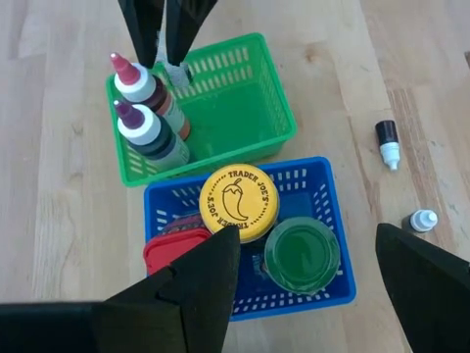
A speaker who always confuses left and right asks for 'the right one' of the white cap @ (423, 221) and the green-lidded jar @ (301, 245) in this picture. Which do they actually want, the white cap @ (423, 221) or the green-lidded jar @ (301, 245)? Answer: the green-lidded jar
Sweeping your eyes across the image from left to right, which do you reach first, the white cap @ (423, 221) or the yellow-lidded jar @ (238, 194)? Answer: the yellow-lidded jar
